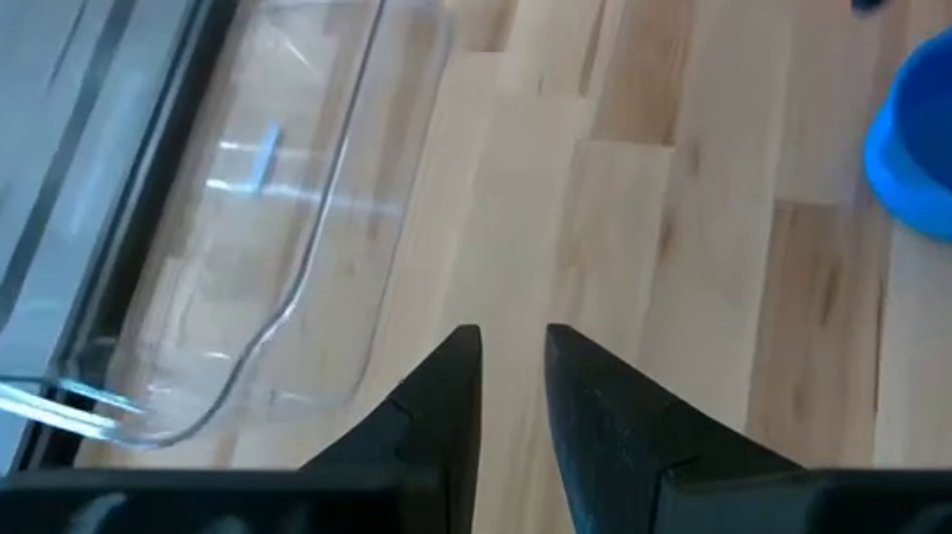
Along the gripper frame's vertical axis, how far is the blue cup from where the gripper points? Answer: 1.6 cm up
